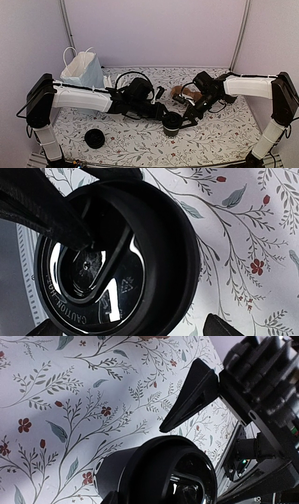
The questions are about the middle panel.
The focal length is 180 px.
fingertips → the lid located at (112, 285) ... 4.3 cm
